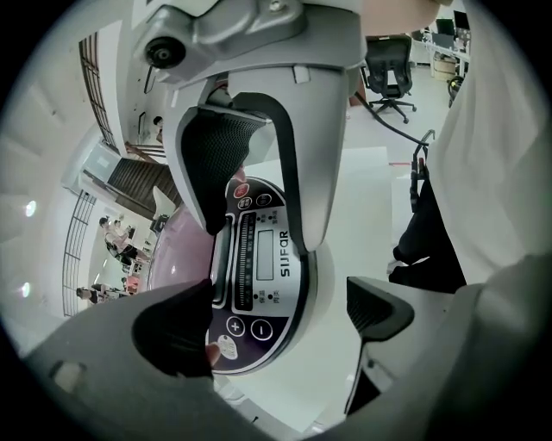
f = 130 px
Please identify which of the spot at pixel (280,264) and the spot at pixel (244,128) is nearest the camera.

Pretty sure it's the spot at pixel (280,264).

depth of the spot at pixel (361,249)
(in inches)

8.8 inches, roughly.

checking depth order, the spot at pixel (302,213) or the spot at pixel (265,251) nearer the camera?

The spot at pixel (302,213).

Estimate the distance from the camera to the spot at pixel (299,200). (in inches)

Maybe 2.9 inches.

Can you measure the spot at pixel (280,264) to the spot at pixel (361,249) (inches)?

About 8.3 inches.

Find the distance between the spot at pixel (246,313) and the camera. (in inches)

I'd estimate 3.1 inches.

How far do you reckon the spot at pixel (299,200) is from the spot at pixel (244,128) (inches)?

Roughly 4.1 inches.

